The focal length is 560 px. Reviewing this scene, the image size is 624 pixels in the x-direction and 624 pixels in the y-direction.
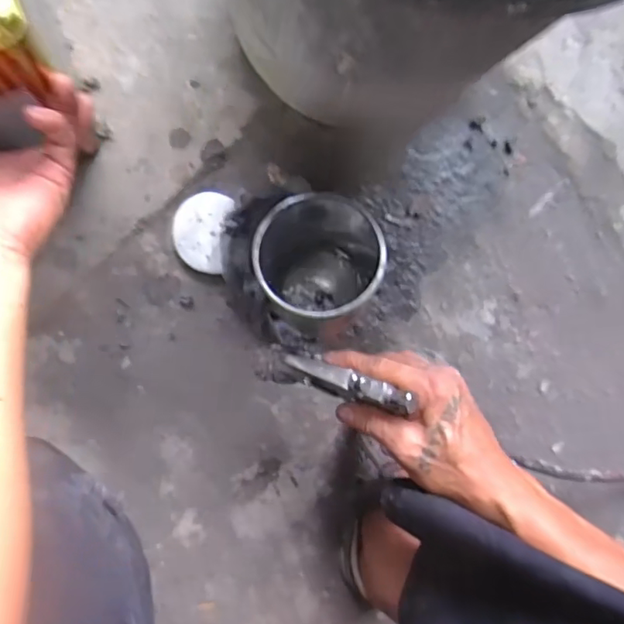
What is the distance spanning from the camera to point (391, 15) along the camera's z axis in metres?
0.320

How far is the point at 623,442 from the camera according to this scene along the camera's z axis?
2.166 feet

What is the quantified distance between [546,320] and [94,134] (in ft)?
1.695

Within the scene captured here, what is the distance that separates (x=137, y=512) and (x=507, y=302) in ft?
1.481

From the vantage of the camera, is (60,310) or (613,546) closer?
(613,546)

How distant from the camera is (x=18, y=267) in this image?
1.111ft

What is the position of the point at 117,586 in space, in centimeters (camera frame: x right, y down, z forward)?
(-12.4, 17.4, 35.7)

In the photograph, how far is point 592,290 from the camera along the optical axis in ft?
2.103

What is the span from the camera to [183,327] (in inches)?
22.38

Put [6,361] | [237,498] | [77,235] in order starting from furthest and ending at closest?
[237,498]
[77,235]
[6,361]

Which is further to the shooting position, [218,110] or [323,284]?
[218,110]

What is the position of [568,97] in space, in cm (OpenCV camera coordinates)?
(28.4, -23.7, 62.2)

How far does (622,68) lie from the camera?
62.8 centimetres

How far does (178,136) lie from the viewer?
55.7 cm

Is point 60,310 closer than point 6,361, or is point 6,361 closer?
point 6,361

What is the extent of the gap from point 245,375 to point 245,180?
0.659 ft

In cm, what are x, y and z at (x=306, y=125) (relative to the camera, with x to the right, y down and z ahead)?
(-0.5, -18.8, 56.8)

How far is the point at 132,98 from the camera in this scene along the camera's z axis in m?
0.543

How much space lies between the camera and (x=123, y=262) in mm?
552

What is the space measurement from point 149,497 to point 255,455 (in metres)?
0.113

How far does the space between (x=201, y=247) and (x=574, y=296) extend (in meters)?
0.418

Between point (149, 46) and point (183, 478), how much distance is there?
1.415 feet

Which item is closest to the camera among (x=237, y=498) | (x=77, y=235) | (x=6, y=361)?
(x=6, y=361)
